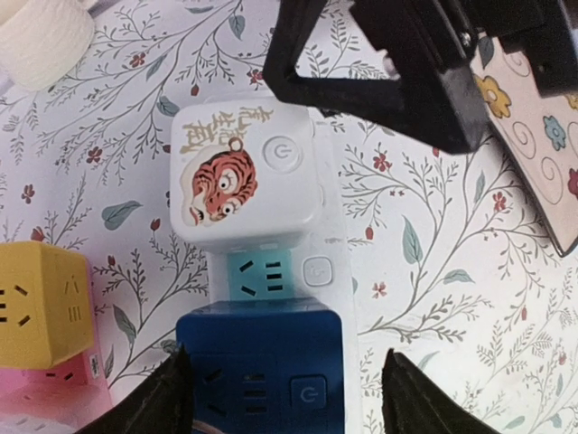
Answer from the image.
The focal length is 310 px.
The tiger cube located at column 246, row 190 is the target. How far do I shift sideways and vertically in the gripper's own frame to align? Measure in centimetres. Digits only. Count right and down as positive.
(-1.5, -4.8)
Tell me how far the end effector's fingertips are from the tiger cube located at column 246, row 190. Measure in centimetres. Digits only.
6.3
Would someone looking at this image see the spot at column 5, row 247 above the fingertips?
yes
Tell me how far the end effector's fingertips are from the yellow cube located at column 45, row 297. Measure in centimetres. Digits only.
10.9
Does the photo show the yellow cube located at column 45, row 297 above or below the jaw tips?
above
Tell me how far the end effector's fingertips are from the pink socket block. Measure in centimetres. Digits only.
13.7
